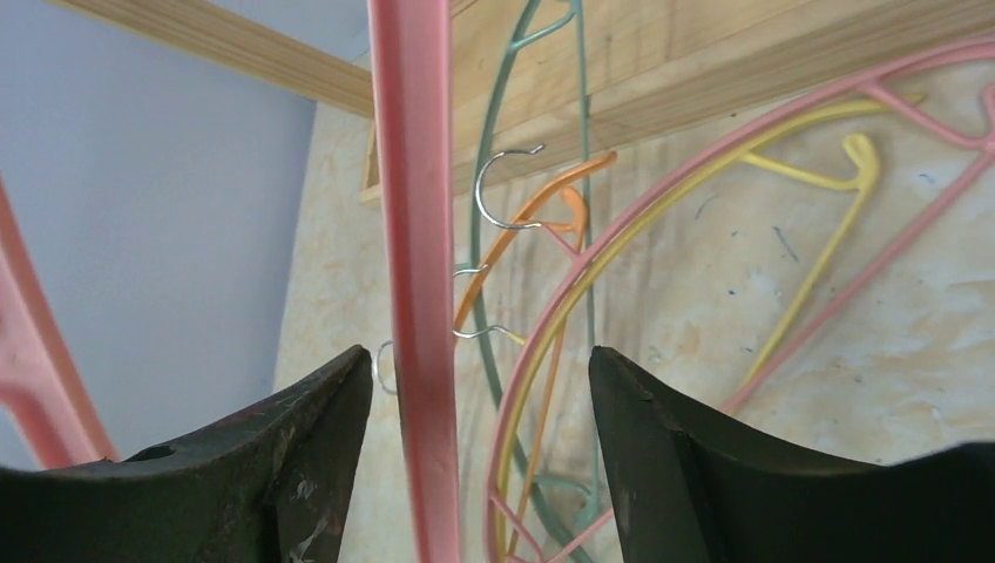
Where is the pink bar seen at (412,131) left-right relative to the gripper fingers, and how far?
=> 1.3 cm left
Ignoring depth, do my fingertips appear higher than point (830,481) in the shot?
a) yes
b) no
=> a
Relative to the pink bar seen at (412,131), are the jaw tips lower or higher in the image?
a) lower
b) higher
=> a
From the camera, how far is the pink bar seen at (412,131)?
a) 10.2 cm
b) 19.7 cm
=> a
